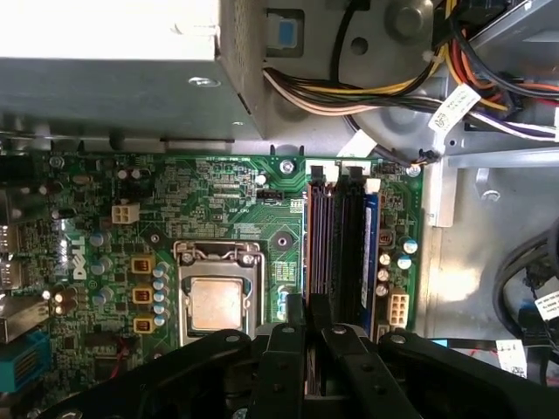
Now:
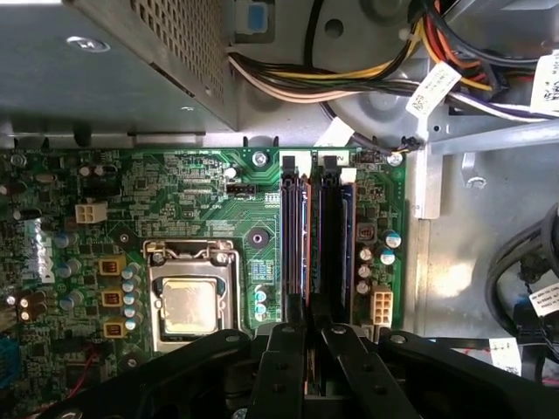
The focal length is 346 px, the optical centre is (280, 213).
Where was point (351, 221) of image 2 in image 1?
[375, 228]
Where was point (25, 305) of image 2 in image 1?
[59, 299]
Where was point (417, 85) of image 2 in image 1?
[436, 102]
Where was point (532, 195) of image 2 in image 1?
[538, 207]
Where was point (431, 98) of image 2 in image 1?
[451, 116]
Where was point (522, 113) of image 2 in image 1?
[533, 131]
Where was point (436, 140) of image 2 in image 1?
[452, 153]
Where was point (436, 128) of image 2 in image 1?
[452, 142]
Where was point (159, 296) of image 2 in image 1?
[187, 294]
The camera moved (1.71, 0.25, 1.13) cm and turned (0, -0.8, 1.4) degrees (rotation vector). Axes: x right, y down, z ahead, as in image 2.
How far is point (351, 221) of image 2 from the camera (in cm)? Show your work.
Same point in image 1: (375, 228)
Lens distortion: small
With the camera's turn undone = (375, 228) rotated by (0, 0.8, -1.4) degrees = (381, 226)
Parallax in x = 381 - 351 = 30 px
Pixels from centre = 381 - 280 = 101 px
Depth = (focal length * move right - pixels from centre * move ahead) / parallax = (346 * 1.71 - 101 * 1.13) / 30 = (591.66 - 114.13) / 30 = 477.53 / 30 = 15.9 cm
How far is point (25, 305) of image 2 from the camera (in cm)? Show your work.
Same point in image 1: (59, 299)
Lens distortion: small
With the camera's turn undone = (59, 299) rotated by (0, 0.8, -1.4) degrees = (68, 304)
Parallax in x = 68 - 25 = 43 px
Pixels from centre = 68 - 280 = -212 px
Depth = (focal length * move right - pixels from centre * move ahead) / parallax = (346 * 1.71 - (-212) * 1.13) / 43 = (591.66 - (-239.56)) / 43 = 831.22 / 43 = 19.3 cm
